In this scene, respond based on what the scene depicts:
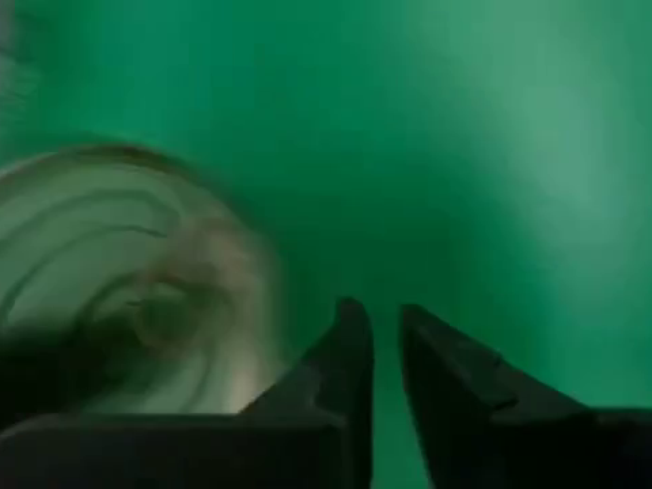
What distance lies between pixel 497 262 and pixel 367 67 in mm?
61

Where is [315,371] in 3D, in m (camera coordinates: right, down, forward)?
(-0.002, 0.020, 0.070)

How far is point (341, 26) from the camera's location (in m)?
0.116

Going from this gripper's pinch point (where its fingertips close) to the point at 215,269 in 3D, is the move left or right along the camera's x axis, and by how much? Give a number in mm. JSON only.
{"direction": "left", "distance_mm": 45}

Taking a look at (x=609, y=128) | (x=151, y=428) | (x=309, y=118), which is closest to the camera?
(x=151, y=428)

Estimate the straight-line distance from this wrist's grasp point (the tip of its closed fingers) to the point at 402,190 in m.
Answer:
0.034

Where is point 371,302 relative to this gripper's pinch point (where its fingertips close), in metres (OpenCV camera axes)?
(-0.004, -0.004, 0.010)

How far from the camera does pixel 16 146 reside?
0.149m

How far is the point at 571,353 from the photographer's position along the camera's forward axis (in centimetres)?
10.5

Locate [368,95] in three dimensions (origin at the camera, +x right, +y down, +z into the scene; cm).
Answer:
(1.1, -3.9, 11.5)

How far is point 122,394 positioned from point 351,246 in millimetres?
71

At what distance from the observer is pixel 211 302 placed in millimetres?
119

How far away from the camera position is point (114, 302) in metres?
0.119

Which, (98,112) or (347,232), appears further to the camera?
(98,112)

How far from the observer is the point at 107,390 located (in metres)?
0.117

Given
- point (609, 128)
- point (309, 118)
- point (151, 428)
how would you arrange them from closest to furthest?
point (151, 428)
point (609, 128)
point (309, 118)

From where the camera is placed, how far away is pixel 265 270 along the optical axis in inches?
4.75

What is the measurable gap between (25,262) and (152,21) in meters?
0.077

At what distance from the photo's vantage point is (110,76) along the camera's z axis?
0.137m

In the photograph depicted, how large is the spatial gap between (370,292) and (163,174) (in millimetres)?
65

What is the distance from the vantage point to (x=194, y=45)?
12.8cm

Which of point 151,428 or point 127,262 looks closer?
point 151,428

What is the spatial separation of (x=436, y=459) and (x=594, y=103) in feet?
0.285

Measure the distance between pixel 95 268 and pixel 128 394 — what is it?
0.034 m

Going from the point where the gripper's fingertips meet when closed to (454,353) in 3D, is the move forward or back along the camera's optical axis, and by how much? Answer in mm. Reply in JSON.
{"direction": "back", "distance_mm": 32}

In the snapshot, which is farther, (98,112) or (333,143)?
(98,112)

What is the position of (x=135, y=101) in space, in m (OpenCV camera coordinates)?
(-0.057, -0.043, 0.135)
